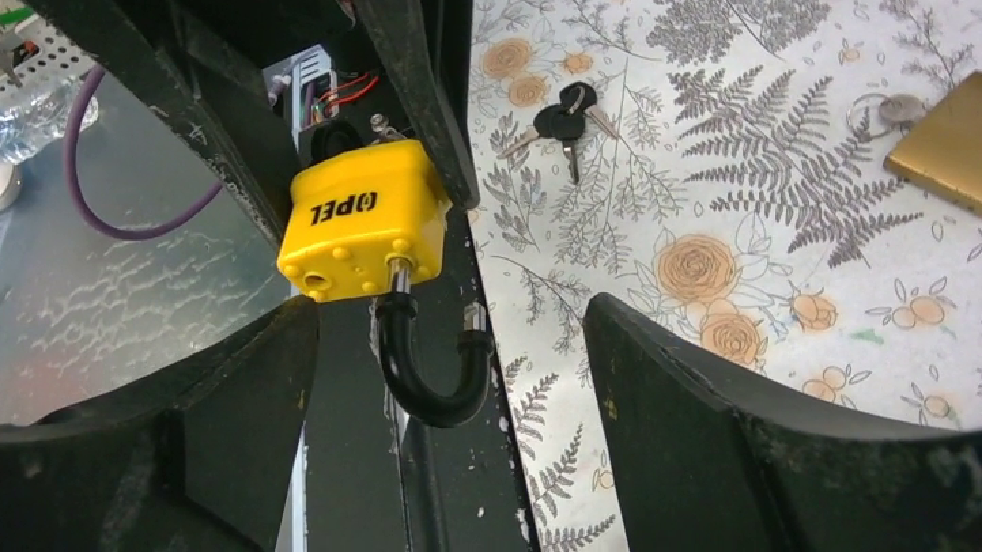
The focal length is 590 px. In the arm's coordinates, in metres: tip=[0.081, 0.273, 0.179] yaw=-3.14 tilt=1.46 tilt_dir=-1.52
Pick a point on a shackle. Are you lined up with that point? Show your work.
Shackle: at (397, 354)
Spot straight below the gripper: (471, 325)
Offset right in the image: about -0.014 m
Offset up in the image: about -0.012 m
Image right, in the arm's axes = (cos(yaw), sin(yaw)) = (cos(-3.14), sin(-3.14)) = (-1.000, -0.002)
Image up, in the arm's axes = (-sin(yaw), cos(yaw)) = (0.002, -1.000)
Move = offset right * image right + offset up * image up = -0.014 * (-1.000, -0.002) + (-0.012) * (0.002, -1.000) = (0.014, 0.012) m
Target = tip + move = (0.081, 0.273) + (0.014, 0.012) = (0.095, 0.285) m
Distance to move = sqrt(0.014^2 + 0.012^2) = 0.018 m
Lined up (within 0.02 m)? 0.018 < 0.02, so yes
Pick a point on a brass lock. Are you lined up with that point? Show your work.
Brass lock: at (969, 146)
Spot straight below the gripper: (471, 325)
Offset right in the image: about 0.194 m
Offset up in the image: about 0.115 m
Image right, in the arm's axes = (cos(yaw), sin(yaw)) = (cos(-3.14), sin(-3.14)) = (-1.000, -0.002)
Image up, in the arm's axes = (-sin(yaw), cos(yaw)) = (0.002, -1.000)
Move = offset right * image right + offset up * image up = 0.194 * (-1.000, -0.002) + 0.115 * (0.002, -1.000) = (-0.194, -0.115) m
Target = tip + move = (0.081, 0.273) + (-0.194, -0.115) = (-0.113, 0.158) m
Distance to move = sqrt((-0.194)^2 + (-0.115)^2) = 0.226 m
Lined up (within 0.02 m)? 0.226 >= 0.02, so no
